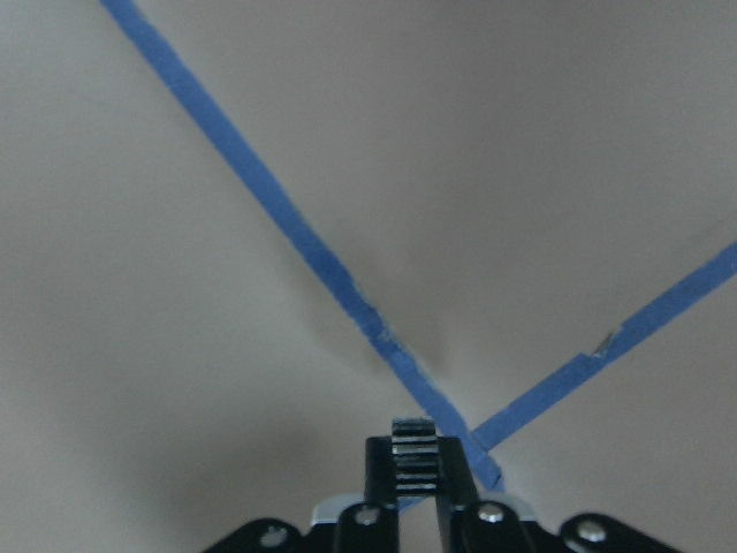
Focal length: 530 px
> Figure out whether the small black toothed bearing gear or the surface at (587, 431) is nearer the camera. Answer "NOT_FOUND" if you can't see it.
The small black toothed bearing gear.
